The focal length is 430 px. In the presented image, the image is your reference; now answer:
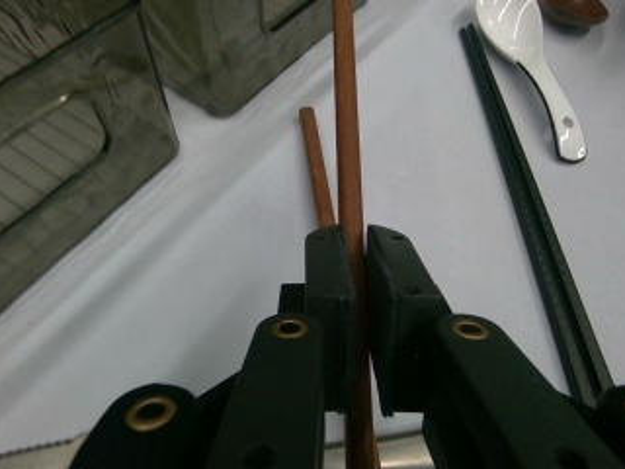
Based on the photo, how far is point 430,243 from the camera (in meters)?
0.19

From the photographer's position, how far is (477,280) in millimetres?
183

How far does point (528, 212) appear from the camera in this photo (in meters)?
0.20

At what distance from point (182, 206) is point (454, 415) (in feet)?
0.52

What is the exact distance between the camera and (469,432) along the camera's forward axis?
60 millimetres

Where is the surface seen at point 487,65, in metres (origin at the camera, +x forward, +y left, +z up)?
(0.250, -0.104, 0.100)

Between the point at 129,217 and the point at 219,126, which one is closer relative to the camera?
the point at 129,217

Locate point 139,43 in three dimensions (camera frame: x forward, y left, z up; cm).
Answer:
(15.5, 6.3, 7.0)

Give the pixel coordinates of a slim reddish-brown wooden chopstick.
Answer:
[350, 118]

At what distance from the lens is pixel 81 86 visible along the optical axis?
143 millimetres

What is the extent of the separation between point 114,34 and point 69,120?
9.5cm

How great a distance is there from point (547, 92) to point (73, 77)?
227 millimetres

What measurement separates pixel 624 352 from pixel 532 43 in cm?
18.4

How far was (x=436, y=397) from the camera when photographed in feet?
0.23

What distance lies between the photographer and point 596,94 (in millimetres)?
249

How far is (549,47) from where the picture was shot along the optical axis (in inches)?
10.63

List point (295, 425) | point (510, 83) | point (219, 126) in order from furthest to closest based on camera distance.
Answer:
point (510, 83) > point (219, 126) > point (295, 425)

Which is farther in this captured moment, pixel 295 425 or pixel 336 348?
pixel 336 348
